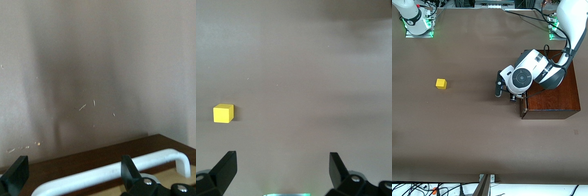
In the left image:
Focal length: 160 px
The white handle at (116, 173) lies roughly six centimetres from the fingertips.
